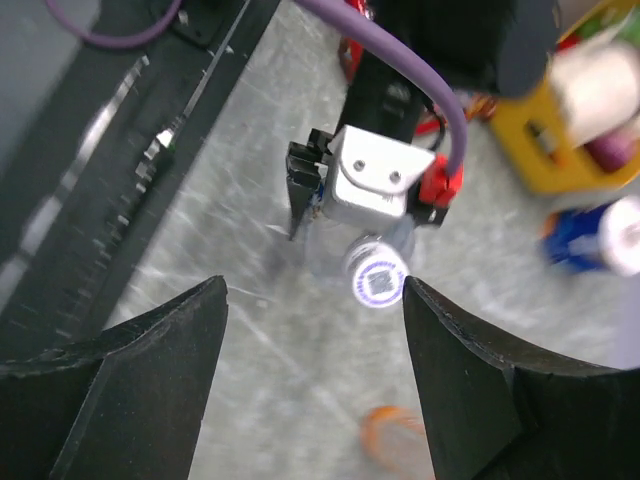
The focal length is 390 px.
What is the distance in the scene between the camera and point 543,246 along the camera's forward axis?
612 mm

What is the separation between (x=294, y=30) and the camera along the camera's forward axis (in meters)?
0.496

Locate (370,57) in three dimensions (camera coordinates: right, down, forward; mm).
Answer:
(29, -121, 262)

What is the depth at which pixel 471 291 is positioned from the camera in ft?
1.825

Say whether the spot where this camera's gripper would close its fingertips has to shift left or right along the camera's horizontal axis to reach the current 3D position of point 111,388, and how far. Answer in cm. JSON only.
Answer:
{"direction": "left", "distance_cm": 3.4}

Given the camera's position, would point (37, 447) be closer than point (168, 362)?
Yes

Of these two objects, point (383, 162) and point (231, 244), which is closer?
point (383, 162)

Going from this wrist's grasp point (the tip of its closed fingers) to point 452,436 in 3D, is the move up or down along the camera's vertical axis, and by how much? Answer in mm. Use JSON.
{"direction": "down", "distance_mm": 26}

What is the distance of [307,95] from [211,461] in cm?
43.5

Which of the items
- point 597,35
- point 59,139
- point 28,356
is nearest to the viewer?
point 28,356

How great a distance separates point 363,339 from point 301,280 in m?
0.109

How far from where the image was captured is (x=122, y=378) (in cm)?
7.5

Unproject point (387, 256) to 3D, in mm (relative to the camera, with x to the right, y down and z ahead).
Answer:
(30, 9, 197)

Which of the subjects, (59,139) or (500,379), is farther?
(59,139)

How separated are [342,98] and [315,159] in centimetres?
26.4

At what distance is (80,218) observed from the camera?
389 millimetres

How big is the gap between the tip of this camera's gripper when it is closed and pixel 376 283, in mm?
58

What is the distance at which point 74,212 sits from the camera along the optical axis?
1.272 feet

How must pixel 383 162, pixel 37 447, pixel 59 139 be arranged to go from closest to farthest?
pixel 37 447 < pixel 383 162 < pixel 59 139

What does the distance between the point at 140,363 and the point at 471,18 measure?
0.220 metres

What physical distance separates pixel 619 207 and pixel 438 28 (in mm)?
465

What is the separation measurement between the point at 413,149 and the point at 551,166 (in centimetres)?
43.1

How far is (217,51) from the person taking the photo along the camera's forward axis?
0.456 meters

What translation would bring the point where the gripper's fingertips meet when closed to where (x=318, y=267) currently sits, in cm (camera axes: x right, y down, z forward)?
(0.0, 0.0, 9.3)

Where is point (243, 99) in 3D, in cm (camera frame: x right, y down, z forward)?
(-9.9, -16.4, 46.4)

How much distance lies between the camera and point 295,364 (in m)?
0.456

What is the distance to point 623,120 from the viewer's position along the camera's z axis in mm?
496
